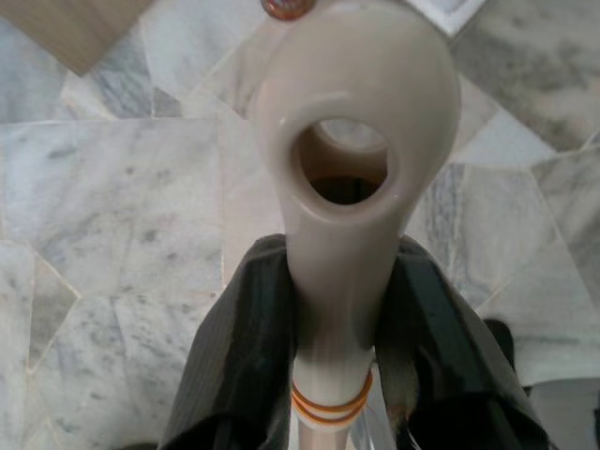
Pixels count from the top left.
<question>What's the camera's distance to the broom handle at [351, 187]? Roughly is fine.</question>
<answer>7 centimetres.</answer>
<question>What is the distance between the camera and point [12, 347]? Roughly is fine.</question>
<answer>67 centimetres.</answer>
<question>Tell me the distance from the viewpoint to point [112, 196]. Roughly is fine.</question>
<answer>69 centimetres.</answer>
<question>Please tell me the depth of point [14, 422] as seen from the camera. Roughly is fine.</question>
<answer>66 centimetres.</answer>
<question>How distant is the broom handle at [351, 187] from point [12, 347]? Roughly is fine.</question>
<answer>83 centimetres.</answer>
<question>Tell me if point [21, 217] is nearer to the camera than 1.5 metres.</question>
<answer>Yes.</answer>
